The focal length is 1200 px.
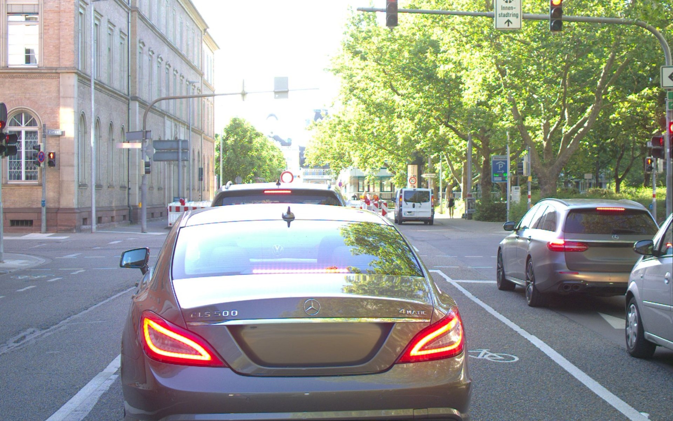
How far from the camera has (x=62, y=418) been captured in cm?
821

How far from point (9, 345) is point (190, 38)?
6245 cm

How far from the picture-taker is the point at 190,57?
2892 inches

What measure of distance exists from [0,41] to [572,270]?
110 ft

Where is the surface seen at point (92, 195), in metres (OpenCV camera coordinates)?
(-9.21, -0.40, 45.63)

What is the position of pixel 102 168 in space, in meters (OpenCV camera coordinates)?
(-8.59, -1.39, 44.58)

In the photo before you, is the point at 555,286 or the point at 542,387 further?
the point at 555,286

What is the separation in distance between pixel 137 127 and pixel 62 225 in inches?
490

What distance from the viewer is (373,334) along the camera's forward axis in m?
5.76

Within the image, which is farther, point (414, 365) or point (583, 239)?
point (583, 239)

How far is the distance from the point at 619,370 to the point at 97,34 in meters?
38.9

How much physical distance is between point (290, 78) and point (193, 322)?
42.7 m

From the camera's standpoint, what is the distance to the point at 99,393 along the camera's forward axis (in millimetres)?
9201

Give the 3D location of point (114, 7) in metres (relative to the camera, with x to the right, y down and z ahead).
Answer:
(-9.17, -8.21, 50.00)

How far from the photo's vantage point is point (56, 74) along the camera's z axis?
44.3 meters

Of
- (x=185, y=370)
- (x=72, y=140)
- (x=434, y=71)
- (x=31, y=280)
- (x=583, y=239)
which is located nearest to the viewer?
(x=185, y=370)

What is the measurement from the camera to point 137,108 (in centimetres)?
5617

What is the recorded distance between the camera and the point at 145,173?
5675 centimetres

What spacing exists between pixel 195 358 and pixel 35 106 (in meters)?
40.2

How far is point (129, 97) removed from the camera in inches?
2109

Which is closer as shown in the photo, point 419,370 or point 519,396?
point 419,370

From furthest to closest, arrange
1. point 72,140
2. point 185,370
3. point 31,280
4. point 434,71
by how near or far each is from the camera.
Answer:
point 434,71
point 72,140
point 31,280
point 185,370

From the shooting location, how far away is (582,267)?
1532cm
